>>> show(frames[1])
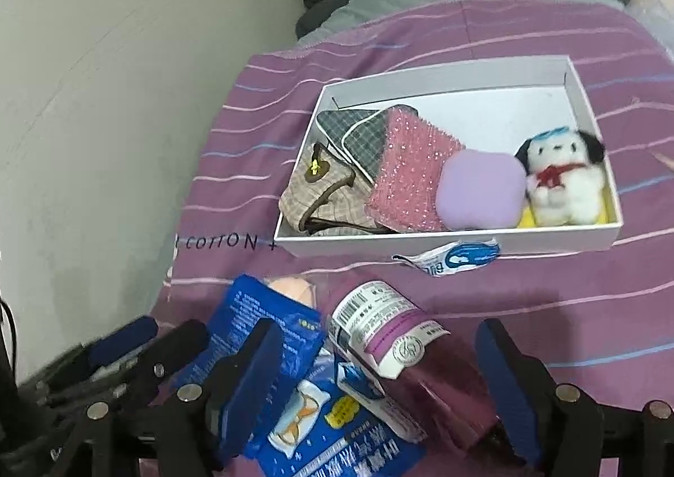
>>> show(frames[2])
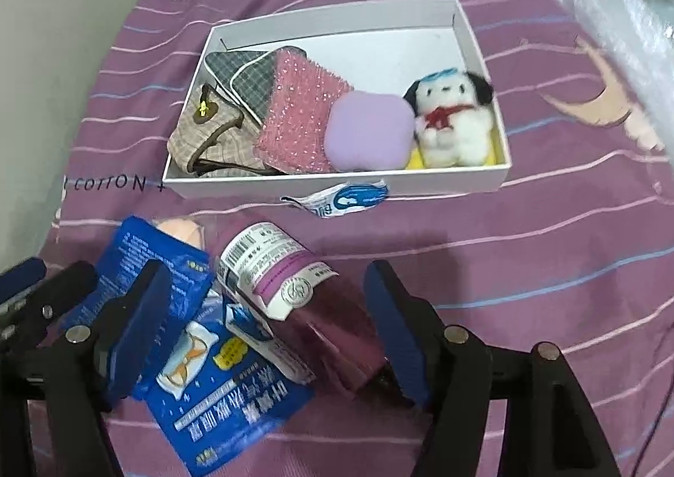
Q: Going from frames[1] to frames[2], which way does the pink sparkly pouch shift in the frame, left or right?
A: Left.
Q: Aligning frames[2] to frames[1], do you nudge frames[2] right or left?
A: Right.
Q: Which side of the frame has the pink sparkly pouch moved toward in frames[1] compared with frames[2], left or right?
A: Right.
